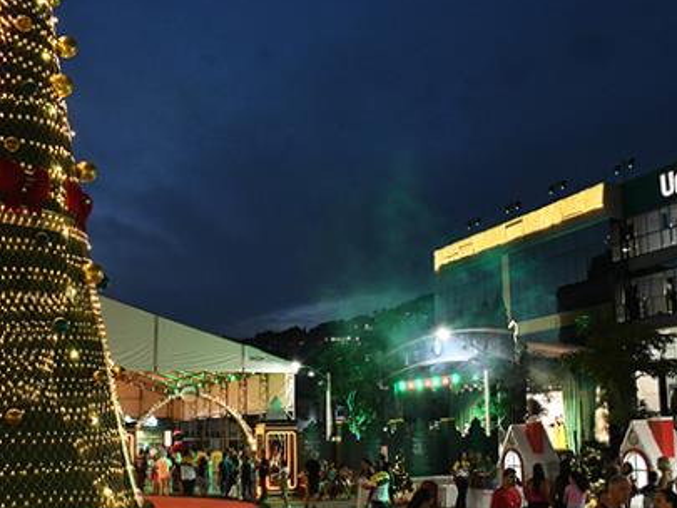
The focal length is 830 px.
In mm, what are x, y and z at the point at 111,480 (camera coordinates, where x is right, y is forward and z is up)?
(-2547, 9305, -2539)

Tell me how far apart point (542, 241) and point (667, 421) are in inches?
1228

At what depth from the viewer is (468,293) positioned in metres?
54.8

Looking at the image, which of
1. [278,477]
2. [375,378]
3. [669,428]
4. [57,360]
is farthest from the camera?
[375,378]

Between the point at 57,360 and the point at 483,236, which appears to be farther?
the point at 483,236

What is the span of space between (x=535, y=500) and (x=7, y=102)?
788cm

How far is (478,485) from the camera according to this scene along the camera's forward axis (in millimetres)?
21964

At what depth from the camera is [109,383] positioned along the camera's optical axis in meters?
9.78

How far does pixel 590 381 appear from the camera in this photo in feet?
114

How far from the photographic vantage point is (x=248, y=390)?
32650 mm

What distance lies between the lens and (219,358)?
91.6 ft

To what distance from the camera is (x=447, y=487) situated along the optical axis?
2304 cm

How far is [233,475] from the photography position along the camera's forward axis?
21737 millimetres

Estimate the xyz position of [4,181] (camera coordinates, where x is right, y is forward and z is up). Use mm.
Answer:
(-3698, 9222, 802)

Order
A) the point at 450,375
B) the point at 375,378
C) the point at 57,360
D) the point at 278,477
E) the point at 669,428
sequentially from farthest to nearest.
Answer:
the point at 375,378, the point at 450,375, the point at 278,477, the point at 669,428, the point at 57,360

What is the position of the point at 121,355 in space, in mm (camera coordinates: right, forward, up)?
(-6901, 26414, -3217)

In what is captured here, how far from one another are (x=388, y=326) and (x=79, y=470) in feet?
143

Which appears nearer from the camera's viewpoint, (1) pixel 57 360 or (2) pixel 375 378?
(1) pixel 57 360

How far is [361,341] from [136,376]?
77.6 ft

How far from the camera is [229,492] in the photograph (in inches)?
886

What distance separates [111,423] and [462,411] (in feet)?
143

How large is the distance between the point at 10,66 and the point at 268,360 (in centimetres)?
1992
